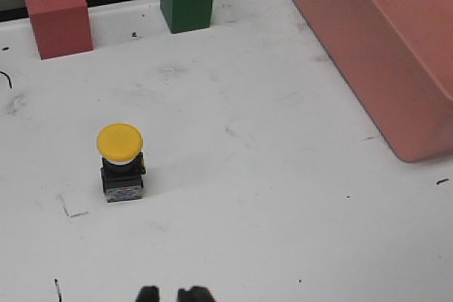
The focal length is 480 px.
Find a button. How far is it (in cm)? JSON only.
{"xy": [122, 160], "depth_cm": 38.7}
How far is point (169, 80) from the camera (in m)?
0.527
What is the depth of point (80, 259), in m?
0.415
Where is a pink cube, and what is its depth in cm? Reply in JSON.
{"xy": [60, 26], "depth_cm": 49.9}
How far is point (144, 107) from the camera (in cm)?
50.6
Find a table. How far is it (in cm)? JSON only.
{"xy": [276, 243], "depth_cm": 43.6}
